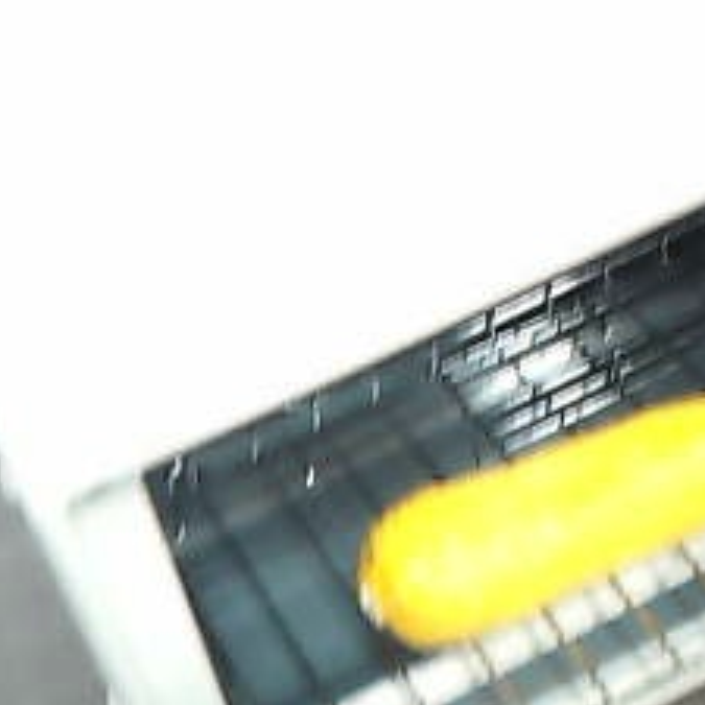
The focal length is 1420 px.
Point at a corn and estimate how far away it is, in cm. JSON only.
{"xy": [477, 549], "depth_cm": 39.9}
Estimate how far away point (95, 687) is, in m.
0.532
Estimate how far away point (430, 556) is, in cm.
39.7
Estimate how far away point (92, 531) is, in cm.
32.8
